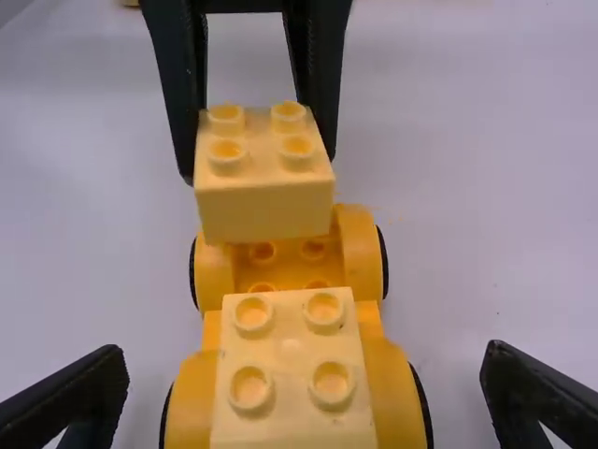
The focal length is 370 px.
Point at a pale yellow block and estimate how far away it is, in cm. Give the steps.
Position in the image: (293, 392)
Endpoints: (217, 368), (364, 368)
Size in the image = 364 − 217 = 147 px
Real size ≈ 3.1 cm
Depth = focal length × real size / size in the image = 370 × 3.1 / 147 = 7.8 cm
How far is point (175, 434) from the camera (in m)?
0.072
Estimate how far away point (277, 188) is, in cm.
8.4
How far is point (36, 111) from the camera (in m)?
0.231
